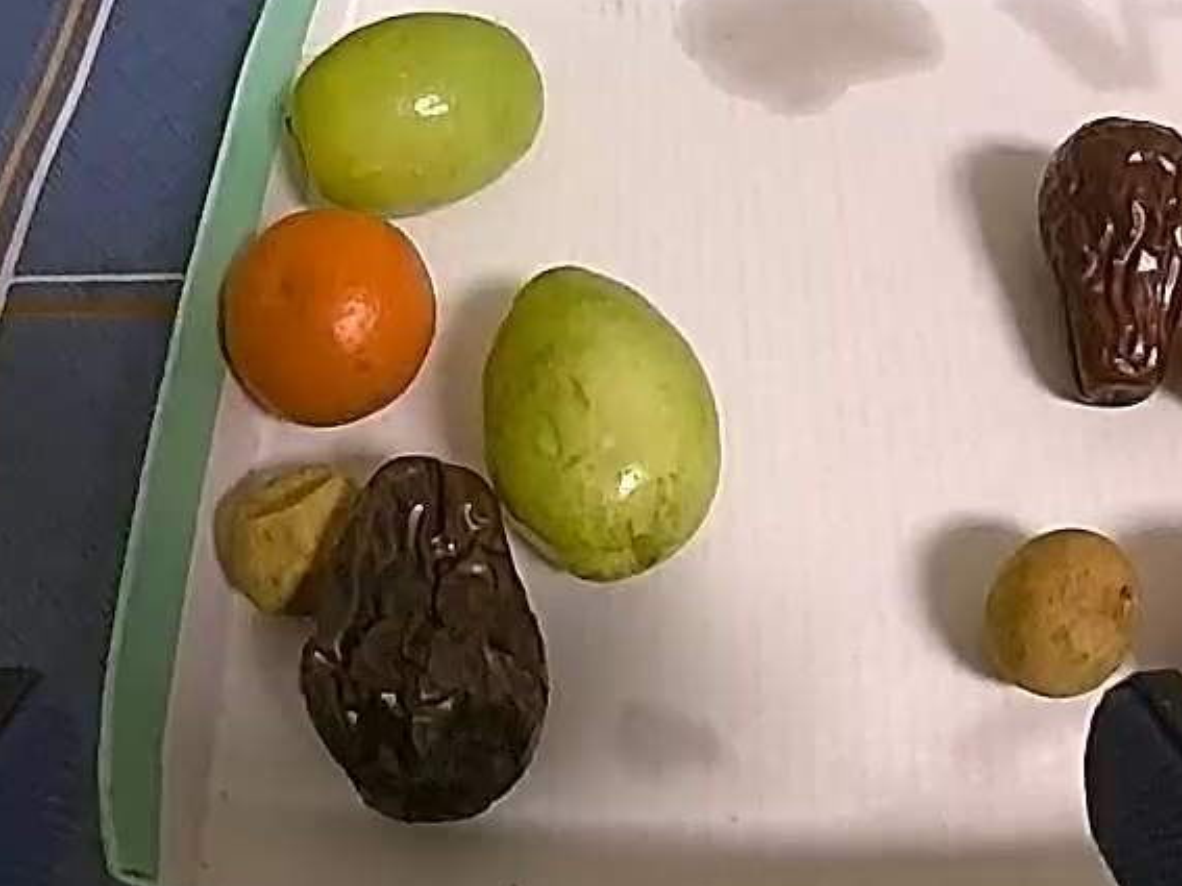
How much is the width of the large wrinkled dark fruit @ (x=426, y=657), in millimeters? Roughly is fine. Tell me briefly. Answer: I'd estimate 34 mm.
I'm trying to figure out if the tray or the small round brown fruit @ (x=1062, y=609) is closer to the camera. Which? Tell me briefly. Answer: The small round brown fruit is closer to the camera.
